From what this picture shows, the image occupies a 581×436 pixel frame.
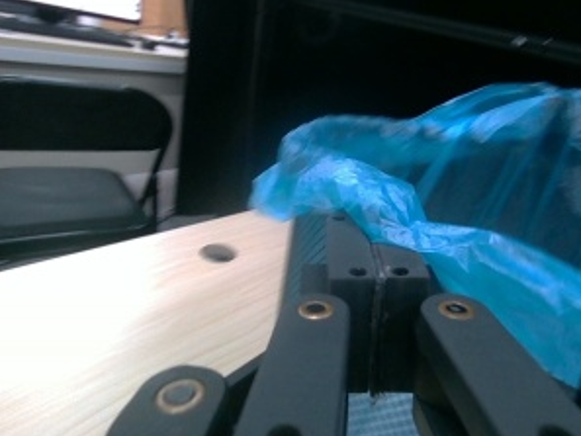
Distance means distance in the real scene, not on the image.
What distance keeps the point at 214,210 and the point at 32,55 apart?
0.871 metres

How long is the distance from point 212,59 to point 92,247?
840 millimetres

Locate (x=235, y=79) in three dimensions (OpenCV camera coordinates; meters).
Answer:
(-0.210, -0.544, 1.675)

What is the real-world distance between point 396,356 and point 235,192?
1890mm

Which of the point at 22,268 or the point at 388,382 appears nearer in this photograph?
the point at 388,382

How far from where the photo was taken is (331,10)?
151.1 centimetres

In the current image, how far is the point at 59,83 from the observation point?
0.870m

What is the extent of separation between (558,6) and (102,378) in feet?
4.354

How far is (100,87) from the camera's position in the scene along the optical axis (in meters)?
0.914

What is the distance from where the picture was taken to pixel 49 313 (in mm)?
445

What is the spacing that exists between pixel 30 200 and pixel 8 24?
76.2 cm

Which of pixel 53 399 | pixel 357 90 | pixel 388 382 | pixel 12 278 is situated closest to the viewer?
pixel 388 382

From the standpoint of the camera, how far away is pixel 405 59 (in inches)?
55.81

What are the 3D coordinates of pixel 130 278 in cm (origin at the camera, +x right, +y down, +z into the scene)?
(-19.0, 7.2, 52.1)

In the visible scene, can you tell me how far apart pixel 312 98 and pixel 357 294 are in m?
1.735

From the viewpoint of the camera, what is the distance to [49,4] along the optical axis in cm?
164.0

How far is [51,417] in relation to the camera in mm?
344

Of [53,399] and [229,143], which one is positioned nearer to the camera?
[53,399]

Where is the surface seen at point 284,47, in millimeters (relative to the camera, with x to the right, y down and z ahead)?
(-20, -679, 1690)

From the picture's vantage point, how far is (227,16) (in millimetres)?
1541

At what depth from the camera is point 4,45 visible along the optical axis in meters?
1.331

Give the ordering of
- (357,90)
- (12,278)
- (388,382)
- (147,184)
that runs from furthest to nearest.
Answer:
1. (357,90)
2. (147,184)
3. (12,278)
4. (388,382)

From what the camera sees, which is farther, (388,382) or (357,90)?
(357,90)
